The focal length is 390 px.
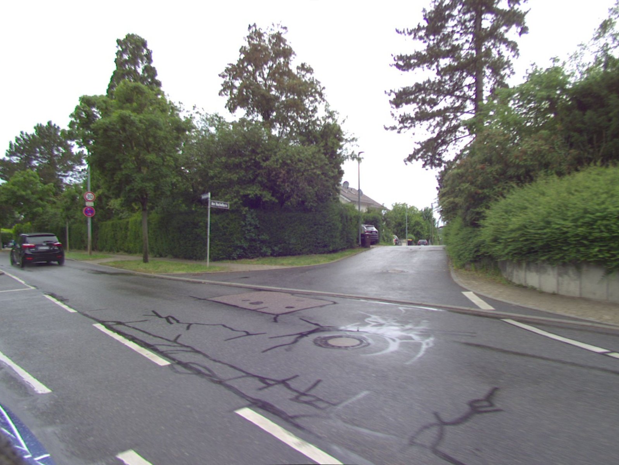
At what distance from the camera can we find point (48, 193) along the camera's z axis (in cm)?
3430

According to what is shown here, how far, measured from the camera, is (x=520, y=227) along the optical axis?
9.85 meters

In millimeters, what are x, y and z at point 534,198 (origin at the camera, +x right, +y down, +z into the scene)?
(6034, -875, 10253)

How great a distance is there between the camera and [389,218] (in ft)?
126

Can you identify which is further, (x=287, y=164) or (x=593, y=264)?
(x=287, y=164)

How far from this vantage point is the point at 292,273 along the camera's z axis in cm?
1368

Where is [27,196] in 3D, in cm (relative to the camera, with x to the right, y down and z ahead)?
(-2320, -287, 3216)

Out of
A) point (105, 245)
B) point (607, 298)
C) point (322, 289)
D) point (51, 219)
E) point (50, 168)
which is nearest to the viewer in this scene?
point (607, 298)

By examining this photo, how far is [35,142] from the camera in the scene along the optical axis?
3874 centimetres

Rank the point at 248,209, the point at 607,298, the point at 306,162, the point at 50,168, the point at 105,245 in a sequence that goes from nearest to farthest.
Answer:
1. the point at 607,298
2. the point at 306,162
3. the point at 248,209
4. the point at 105,245
5. the point at 50,168

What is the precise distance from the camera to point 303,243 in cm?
1957

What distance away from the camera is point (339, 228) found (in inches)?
823

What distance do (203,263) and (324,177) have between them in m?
7.03

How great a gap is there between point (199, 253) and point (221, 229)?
2062 mm

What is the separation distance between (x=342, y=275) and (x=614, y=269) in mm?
7050

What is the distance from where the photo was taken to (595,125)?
37.9 ft

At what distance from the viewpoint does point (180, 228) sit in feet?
66.0

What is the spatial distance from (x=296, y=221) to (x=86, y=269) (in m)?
9.92

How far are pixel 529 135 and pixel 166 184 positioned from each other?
47.3 feet

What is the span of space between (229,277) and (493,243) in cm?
854

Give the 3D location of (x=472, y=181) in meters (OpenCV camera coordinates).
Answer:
(5.40, -1.65, 12.65)

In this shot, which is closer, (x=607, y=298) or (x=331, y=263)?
(x=607, y=298)

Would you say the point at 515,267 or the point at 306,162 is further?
the point at 306,162
